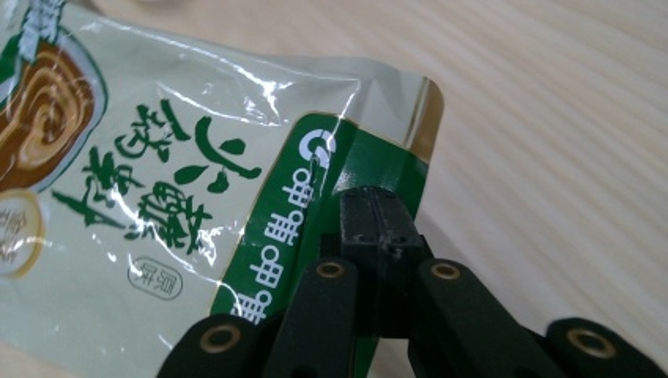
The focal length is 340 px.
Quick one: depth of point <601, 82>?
Around 12.7 cm.

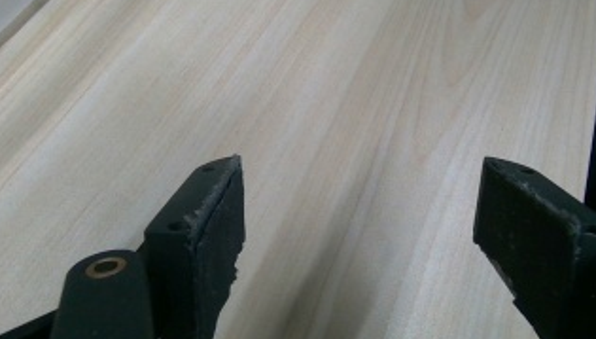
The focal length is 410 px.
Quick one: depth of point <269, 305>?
Around 13.2 cm.

